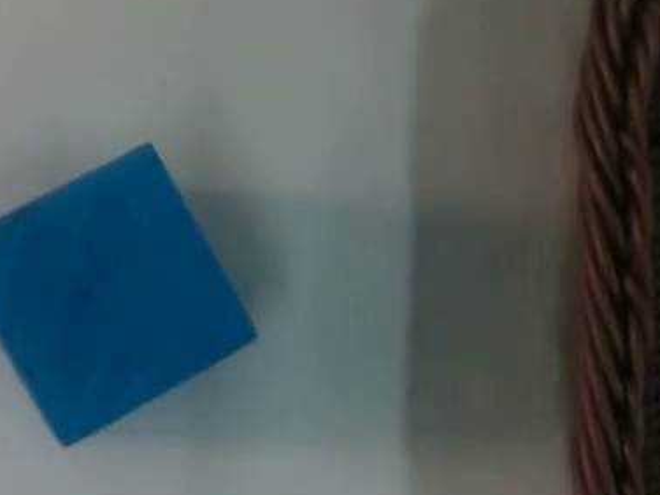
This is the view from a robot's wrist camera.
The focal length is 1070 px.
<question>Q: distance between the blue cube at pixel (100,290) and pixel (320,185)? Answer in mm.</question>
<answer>85 millimetres</answer>
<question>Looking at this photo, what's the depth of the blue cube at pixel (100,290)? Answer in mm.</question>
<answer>229 millimetres</answer>
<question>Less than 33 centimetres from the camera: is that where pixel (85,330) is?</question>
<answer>yes</answer>
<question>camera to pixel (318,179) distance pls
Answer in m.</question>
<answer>0.295 metres</answer>
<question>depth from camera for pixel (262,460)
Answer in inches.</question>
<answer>11.0 inches</answer>
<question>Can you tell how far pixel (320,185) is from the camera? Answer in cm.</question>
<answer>29.5 centimetres</answer>
